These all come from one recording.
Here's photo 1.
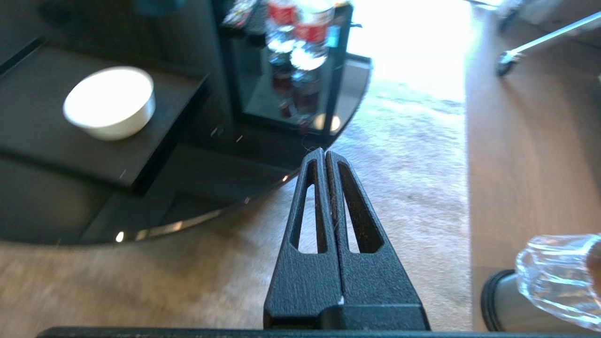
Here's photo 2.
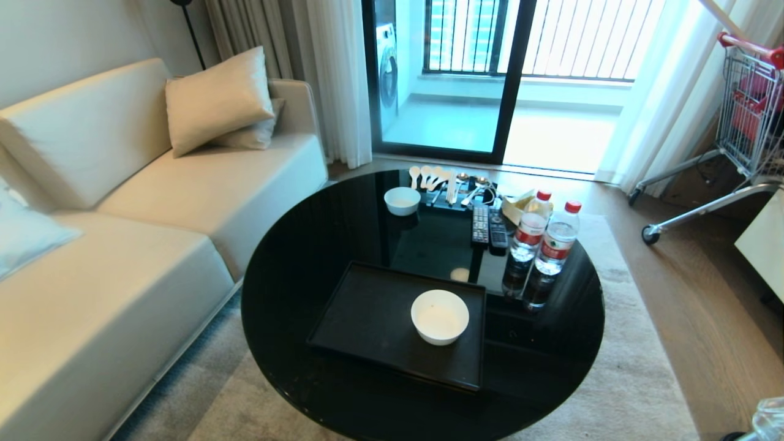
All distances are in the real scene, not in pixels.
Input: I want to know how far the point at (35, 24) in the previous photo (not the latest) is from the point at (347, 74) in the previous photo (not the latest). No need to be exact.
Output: Around 66 cm.
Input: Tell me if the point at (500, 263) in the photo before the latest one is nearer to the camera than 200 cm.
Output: Yes
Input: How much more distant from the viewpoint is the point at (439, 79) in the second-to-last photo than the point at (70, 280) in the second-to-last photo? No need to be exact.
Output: About 51 cm.
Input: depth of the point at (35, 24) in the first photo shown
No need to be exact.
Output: It's about 63 cm away.
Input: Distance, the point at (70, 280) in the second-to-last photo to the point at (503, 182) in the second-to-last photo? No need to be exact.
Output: ~132 cm
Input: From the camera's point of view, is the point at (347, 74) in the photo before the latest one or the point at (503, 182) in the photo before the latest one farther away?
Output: It's the point at (503, 182) in the photo before the latest one.
